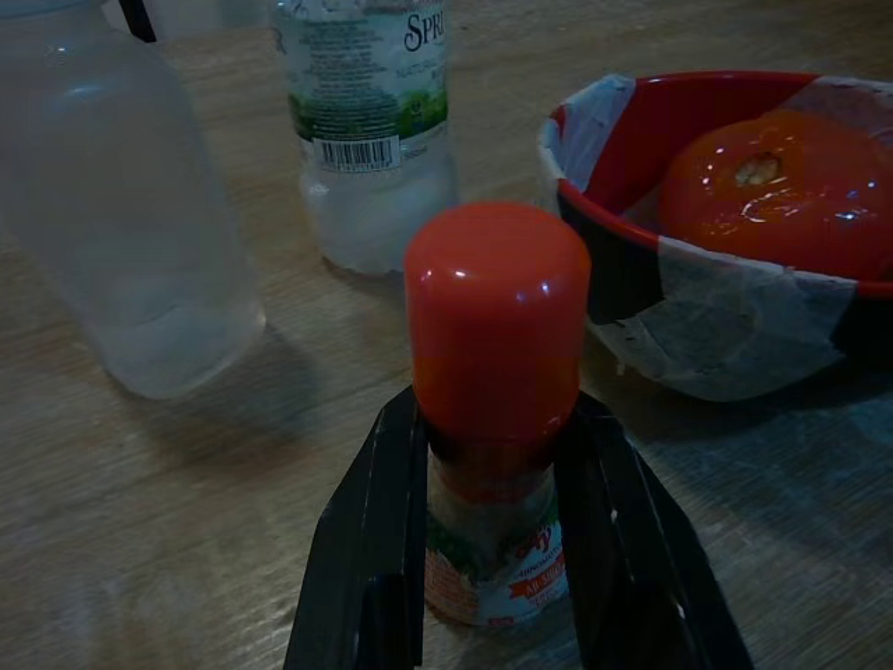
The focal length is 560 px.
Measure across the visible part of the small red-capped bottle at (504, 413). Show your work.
Real span ≈ 2.2 cm
Edges: (423, 413), (569, 413)
Span in the image = 569 - 423 = 146 px
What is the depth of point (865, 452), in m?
0.161
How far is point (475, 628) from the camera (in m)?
0.127
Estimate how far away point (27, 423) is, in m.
0.179
